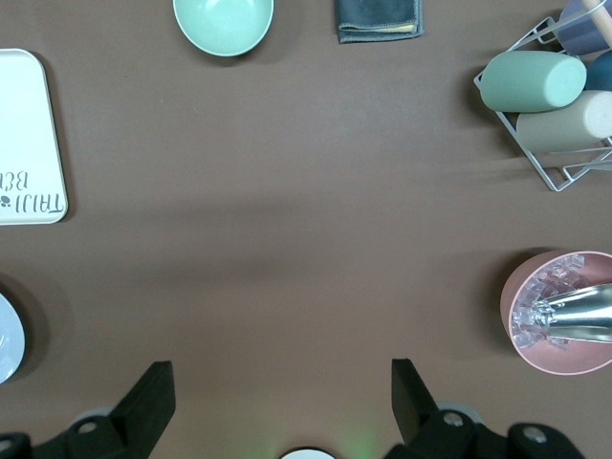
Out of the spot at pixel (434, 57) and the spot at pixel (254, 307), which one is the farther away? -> The spot at pixel (254, 307) is further away.
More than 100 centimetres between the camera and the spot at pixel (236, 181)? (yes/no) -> No.
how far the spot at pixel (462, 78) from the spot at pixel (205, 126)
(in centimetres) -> I'd say 40.2 centimetres.
